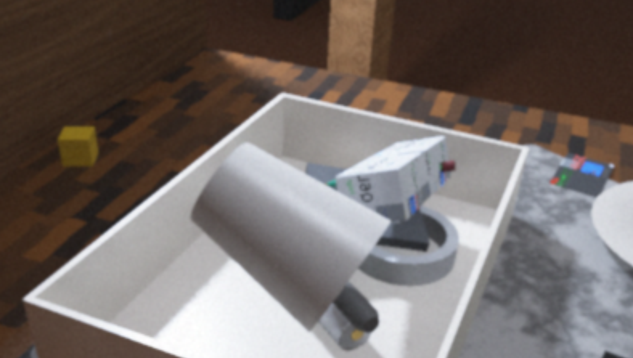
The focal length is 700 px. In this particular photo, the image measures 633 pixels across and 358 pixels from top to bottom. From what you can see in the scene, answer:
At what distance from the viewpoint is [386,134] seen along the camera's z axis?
714mm

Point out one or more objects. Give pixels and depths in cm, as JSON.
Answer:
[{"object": "cup", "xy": [286, 230], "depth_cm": 42.1}, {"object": "card", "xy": [582, 175], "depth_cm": 77.7}, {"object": "block", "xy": [77, 146], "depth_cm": 73.9}]

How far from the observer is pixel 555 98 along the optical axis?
2.791 m

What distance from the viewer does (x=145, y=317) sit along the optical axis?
0.538 metres

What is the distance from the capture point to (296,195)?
43.1cm

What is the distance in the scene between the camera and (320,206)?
1.409 feet

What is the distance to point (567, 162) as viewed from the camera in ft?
2.633

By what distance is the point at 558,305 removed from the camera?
57.7 cm
